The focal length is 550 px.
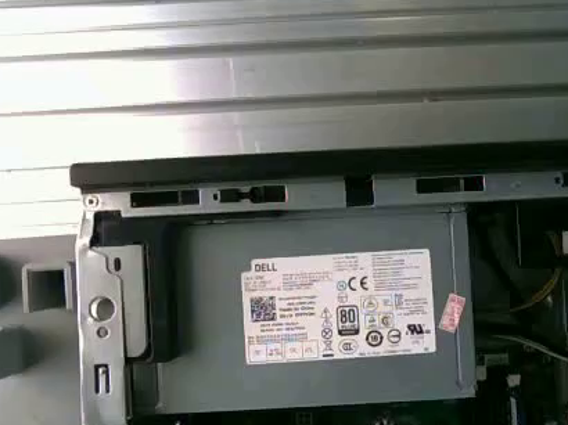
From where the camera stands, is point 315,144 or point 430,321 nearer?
point 430,321

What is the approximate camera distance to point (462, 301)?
0.217m

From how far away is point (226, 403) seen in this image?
22.0cm

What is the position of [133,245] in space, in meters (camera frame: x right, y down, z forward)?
(-0.057, 0.013, 0.216)

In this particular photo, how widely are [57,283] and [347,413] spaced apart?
8.15 inches

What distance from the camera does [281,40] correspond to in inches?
15.47

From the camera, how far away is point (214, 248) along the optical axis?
0.225 metres

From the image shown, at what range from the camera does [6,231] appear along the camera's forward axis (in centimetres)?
39.6

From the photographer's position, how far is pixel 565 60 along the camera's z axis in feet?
1.237

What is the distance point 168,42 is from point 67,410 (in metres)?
0.263

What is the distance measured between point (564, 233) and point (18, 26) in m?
0.382

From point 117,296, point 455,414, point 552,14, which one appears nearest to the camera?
point 117,296

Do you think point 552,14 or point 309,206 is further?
point 552,14

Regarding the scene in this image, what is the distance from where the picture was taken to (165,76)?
397 mm

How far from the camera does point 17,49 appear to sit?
0.406 m

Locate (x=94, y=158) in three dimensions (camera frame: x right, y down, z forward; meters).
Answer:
(-0.131, -0.037, 0.395)

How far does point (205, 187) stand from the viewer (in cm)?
21.8

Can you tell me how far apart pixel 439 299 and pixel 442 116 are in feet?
0.648

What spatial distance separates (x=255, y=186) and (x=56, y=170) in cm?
23.3

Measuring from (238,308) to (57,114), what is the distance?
0.250 m

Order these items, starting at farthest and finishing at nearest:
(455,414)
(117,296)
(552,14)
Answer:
(552,14)
(455,414)
(117,296)

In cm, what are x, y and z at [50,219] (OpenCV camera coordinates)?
(-16.1, 0.5, 39.4)
